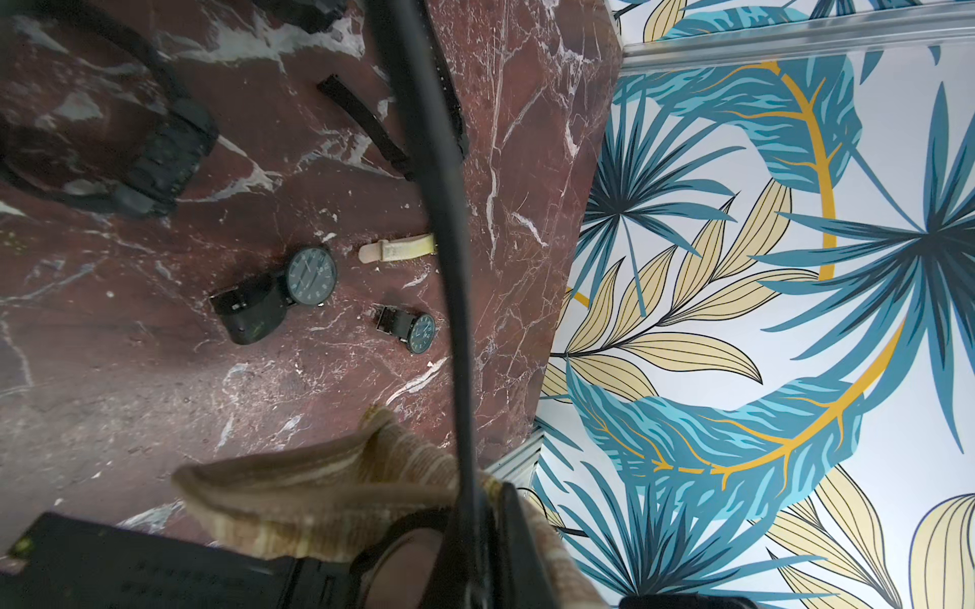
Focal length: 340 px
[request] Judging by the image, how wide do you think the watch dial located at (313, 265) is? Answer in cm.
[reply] around 3.5 centimetres
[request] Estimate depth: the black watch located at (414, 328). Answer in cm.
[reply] around 33.3 centimetres
